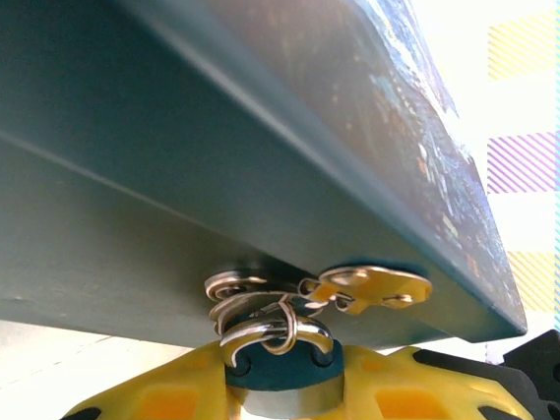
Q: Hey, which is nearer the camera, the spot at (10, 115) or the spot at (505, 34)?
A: spot at (10, 115)
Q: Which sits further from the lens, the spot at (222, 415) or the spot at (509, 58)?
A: spot at (509, 58)
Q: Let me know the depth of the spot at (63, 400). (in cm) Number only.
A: 11.9
